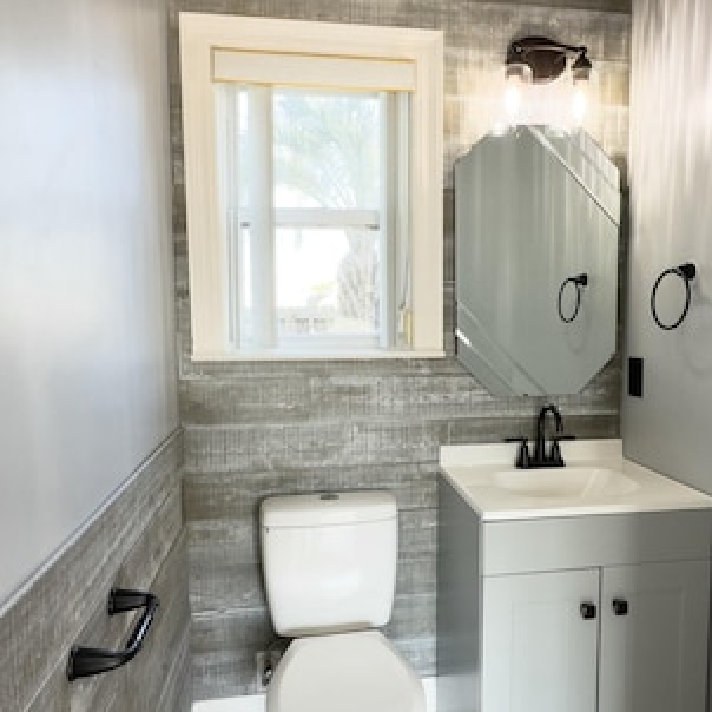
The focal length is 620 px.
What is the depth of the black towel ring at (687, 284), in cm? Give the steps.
Edges: (678, 264), (667, 332)
True size ≈ 19.3 cm
Apparent size = √((678 − 667)² + (332 − 264)²) = 69 px
Distance = focal length × true size ÷ apparent size = 620 × 19.3 ÷ 69 = 173.4 cm
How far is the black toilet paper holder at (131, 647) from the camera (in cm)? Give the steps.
Edges: (137, 589), (76, 681)
True size ≈ 16.8 cm
Apparent size = √((137 − 76)² + (681 − 589)²) = 110 px
Distance = focal length × true size ÷ apparent size = 620 × 16.8 ÷ 110 = 94.7 cm
